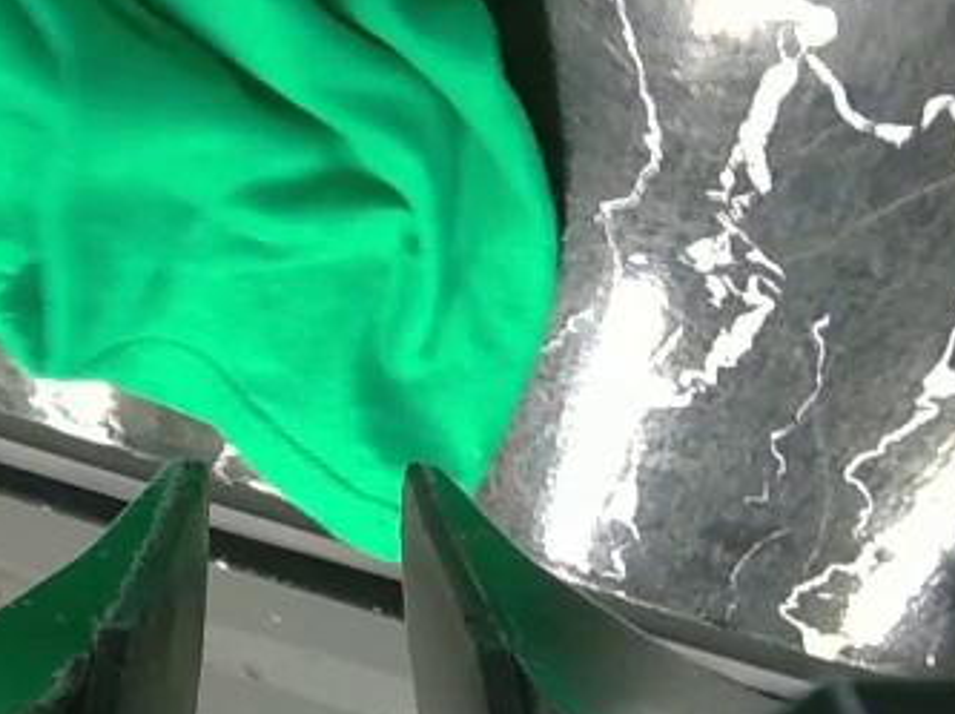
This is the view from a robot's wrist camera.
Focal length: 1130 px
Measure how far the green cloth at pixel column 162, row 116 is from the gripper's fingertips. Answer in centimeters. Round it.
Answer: 9
